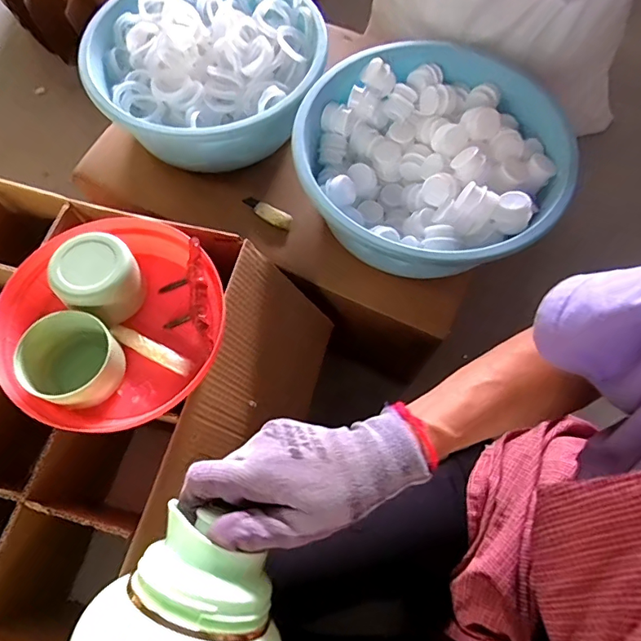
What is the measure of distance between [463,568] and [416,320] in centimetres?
34.7

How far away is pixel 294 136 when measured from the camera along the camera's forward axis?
24.93 inches

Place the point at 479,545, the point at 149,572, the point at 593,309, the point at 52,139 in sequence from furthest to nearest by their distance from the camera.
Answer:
the point at 52,139 > the point at 479,545 > the point at 593,309 > the point at 149,572

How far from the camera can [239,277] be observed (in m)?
0.558

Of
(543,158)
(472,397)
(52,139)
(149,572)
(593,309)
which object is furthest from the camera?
(52,139)

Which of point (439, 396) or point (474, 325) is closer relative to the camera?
point (439, 396)

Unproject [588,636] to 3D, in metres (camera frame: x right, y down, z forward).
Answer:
(0.161, 0.191, 0.289)

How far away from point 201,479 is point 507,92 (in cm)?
77.7

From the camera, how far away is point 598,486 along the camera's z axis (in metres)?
0.279

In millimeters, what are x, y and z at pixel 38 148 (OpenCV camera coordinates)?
(-806, -491, 1283)

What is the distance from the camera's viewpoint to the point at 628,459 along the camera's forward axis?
0.294 metres

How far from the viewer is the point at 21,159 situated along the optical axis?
1.277m

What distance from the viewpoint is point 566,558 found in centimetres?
30.7

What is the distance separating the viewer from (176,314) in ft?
1.709

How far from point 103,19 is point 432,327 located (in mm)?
709

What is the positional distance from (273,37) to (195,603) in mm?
794

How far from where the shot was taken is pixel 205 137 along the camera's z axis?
0.648 metres

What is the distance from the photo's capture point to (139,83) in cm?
69.9

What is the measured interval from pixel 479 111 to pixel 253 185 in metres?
0.360

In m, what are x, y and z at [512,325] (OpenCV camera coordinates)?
(0.412, 0.011, 1.017)

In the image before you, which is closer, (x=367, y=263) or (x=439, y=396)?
(x=439, y=396)

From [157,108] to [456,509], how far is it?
68.5 centimetres
